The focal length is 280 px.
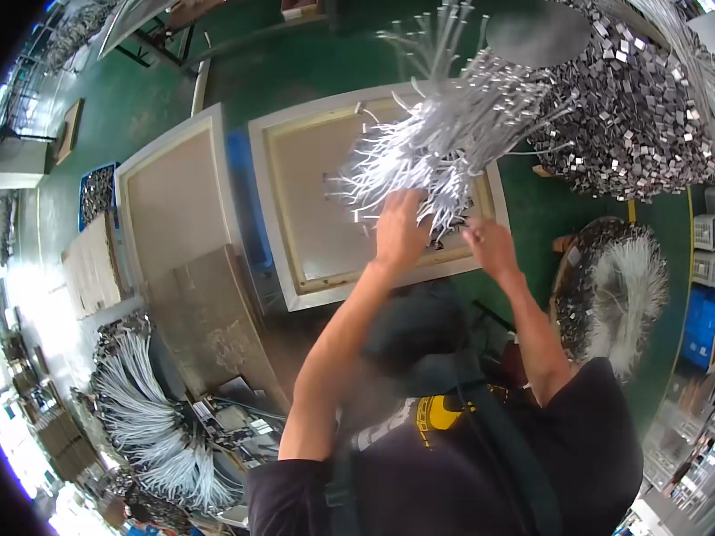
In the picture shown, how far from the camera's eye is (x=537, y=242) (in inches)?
52.77

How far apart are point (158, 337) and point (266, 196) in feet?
1.955

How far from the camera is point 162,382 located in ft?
2.516

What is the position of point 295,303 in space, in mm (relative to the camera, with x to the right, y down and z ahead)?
(-169, 95, 735)

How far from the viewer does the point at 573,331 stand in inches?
43.39

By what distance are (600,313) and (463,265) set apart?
1121mm

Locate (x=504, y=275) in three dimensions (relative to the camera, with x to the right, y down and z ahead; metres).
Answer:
(0.237, 0.012, 0.402)

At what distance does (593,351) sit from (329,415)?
163.2 cm

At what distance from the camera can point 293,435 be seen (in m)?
0.291

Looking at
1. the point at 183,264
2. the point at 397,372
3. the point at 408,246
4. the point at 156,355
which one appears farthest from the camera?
the point at 156,355

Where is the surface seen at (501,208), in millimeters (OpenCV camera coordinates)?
(384, -160, 654)

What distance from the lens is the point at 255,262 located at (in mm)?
755

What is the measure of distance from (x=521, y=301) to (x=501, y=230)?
4.88 inches

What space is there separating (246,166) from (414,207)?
1.717 feet

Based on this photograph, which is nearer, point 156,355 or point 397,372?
point 397,372

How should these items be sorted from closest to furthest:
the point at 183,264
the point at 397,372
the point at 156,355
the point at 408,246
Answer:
1. the point at 397,372
2. the point at 408,246
3. the point at 183,264
4. the point at 156,355

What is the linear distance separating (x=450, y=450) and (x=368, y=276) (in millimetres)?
263

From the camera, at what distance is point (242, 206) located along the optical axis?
71.8 cm

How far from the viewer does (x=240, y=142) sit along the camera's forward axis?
0.671 meters

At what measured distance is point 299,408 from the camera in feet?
1.063

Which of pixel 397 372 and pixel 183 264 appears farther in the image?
pixel 183 264

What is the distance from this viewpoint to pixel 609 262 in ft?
3.482
